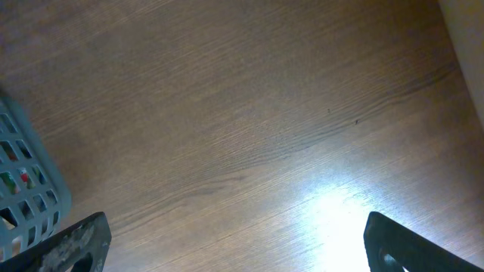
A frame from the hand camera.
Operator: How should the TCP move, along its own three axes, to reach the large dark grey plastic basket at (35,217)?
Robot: Left: 22.8 centimeters / down: 12.5 centimeters / forward: 13.4 centimeters
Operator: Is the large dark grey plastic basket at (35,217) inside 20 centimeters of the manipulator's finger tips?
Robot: No
